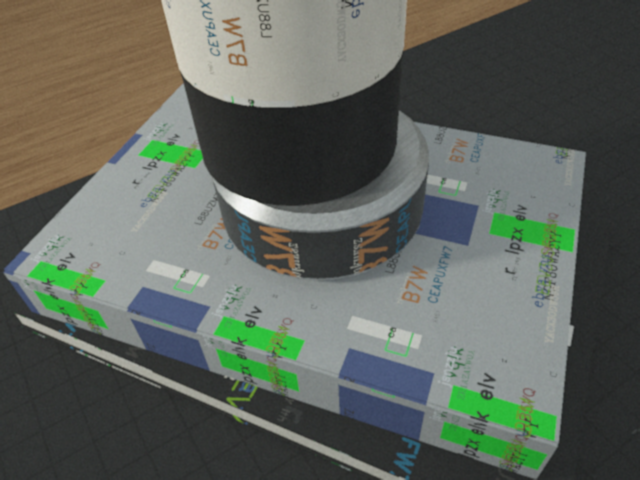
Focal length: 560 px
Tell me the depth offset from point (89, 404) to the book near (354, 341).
-3.4 centimetres
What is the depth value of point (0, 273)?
28.1 centimetres
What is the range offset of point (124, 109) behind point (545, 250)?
140.9 centimetres
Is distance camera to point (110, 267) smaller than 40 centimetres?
Yes
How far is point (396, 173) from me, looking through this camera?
20.1 centimetres
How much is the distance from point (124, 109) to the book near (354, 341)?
160.3 centimetres
